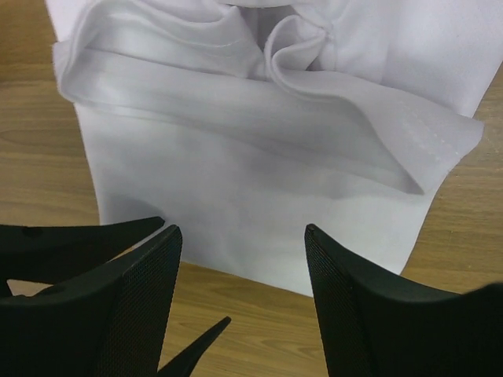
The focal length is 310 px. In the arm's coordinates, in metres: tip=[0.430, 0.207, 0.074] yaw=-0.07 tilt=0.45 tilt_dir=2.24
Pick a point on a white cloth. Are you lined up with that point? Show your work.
White cloth: at (247, 125)
Going straight down, the gripper lands at: (269, 180)
Offset right in the picture ≈ -0.012 m
Offset up in the picture ≈ 0.036 m
Picture right, in the arm's axes = (cos(yaw), sin(yaw)) = (cos(-0.07), sin(-0.07)) = (0.998, -0.070)
Picture up, in the arm's axes = (-sin(yaw), cos(yaw)) = (0.070, 0.998)
Move = offset right * picture right + offset up * picture up = -0.012 * (0.998, -0.070) + 0.036 * (0.070, 0.998) = (-0.009, 0.037) m
Goal = tip + move = (0.430, 0.207) + (-0.009, 0.037) = (0.421, 0.244) m
Length of the move = sqrt((-0.009)^2 + 0.037^2) = 0.038 m
Lined up (within 0.02 m)? 0.038 >= 0.02, so no
